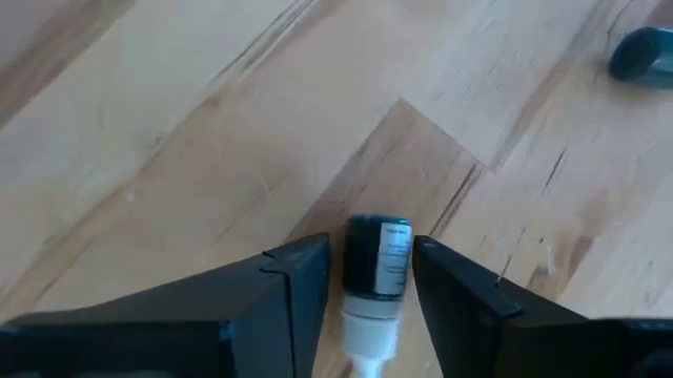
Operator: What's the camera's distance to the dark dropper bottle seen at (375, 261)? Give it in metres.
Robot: 0.091 metres
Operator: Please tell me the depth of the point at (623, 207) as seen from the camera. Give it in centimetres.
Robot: 12.2 centimetres
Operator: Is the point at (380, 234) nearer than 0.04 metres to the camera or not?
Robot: no
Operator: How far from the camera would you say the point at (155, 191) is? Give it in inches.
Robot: 4.0 inches
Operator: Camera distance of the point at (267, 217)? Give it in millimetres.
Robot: 105 millimetres
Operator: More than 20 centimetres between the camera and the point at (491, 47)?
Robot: no
